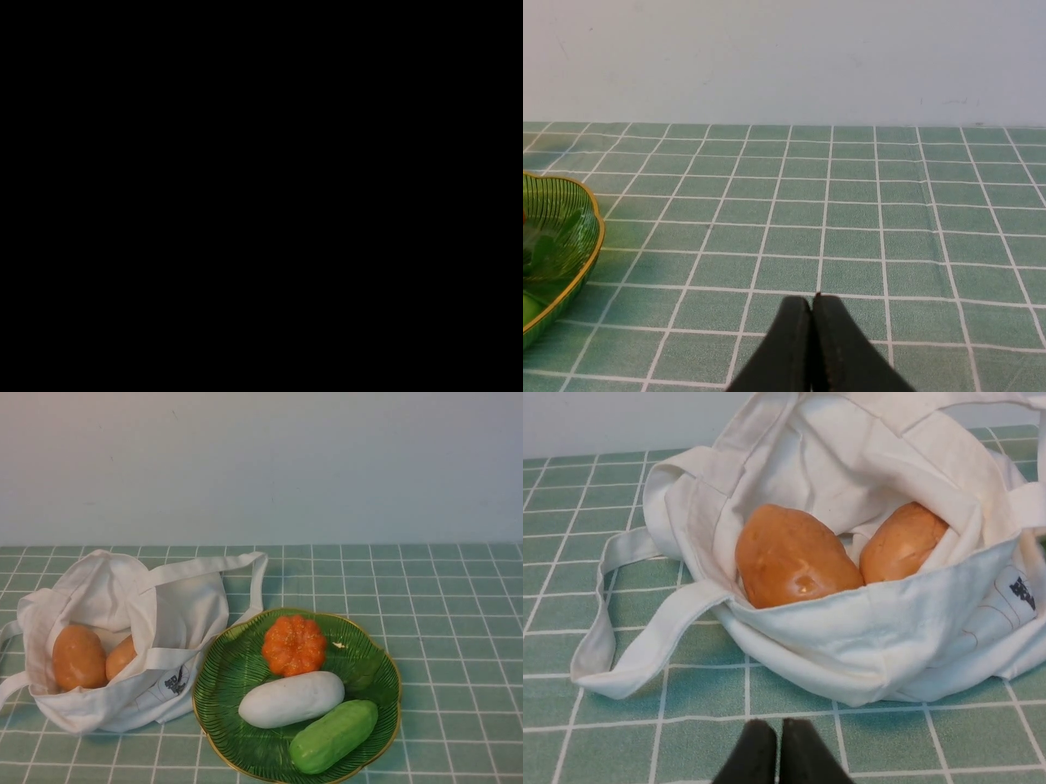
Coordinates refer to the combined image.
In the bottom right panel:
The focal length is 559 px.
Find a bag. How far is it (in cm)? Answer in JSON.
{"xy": [895, 640], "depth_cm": 25.1}
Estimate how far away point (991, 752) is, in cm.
27.4
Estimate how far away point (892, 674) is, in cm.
25.2
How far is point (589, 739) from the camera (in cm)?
29.1
